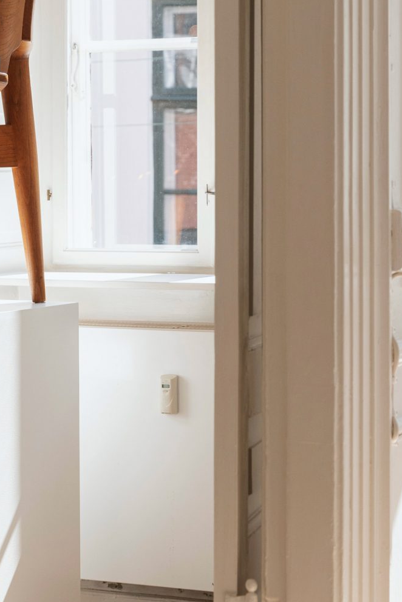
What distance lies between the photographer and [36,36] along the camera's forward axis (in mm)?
4148

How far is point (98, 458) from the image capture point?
12.9 ft

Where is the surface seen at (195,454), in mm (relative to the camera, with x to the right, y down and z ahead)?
(-16, 429, 3813)

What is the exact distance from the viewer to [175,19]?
410 centimetres

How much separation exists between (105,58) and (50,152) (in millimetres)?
348

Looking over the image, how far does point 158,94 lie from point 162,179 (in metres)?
0.27

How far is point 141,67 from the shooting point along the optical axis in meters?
4.16

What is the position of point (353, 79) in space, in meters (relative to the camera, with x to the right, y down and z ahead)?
(0.23, -0.33, 1.97)

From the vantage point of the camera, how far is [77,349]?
11.6 ft

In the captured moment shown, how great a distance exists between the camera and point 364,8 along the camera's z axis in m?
1.98

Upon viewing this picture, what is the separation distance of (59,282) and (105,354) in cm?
27

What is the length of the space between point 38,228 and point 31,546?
0.82 meters

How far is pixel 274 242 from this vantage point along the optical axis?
204 centimetres

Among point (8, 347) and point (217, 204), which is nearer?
point (217, 204)

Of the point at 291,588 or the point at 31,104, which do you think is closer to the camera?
the point at 291,588

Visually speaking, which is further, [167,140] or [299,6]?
[167,140]

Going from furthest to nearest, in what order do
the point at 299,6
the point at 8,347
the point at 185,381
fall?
1. the point at 185,381
2. the point at 8,347
3. the point at 299,6

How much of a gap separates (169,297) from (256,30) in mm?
1797

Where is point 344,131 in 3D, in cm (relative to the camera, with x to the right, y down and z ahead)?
(21, -25, 196)

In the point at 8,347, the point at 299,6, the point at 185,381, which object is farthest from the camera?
the point at 185,381

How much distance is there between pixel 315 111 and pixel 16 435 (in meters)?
1.58

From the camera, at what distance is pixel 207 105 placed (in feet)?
13.1

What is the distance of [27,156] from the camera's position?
3.50 m
